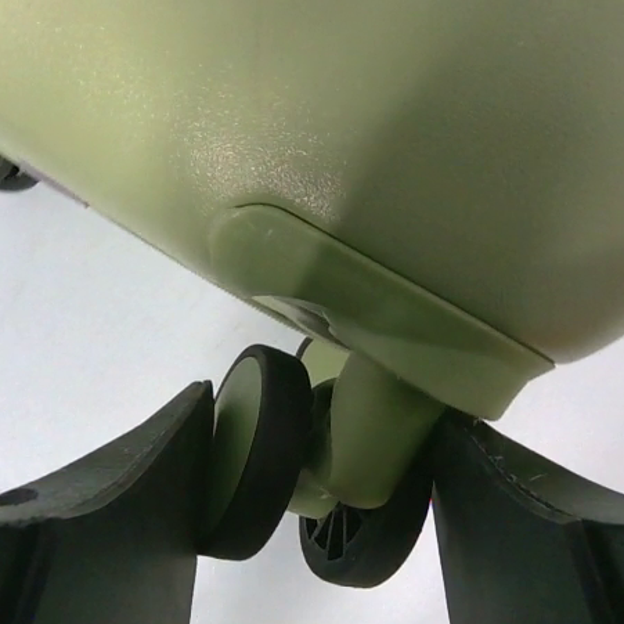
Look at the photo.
What is the depth of the shell relative to the black-and-green caster wheel, as seen from the camera: farther or closer?
A: closer
B: farther
=> A
Which direction, right or left, would a robot push the shell to get it to the black-and-green caster wheel?
A: right
B: left
=> B
Toward the shell, does the black-and-green caster wheel need to move up or down in the image?
A: down
B: up
=> B
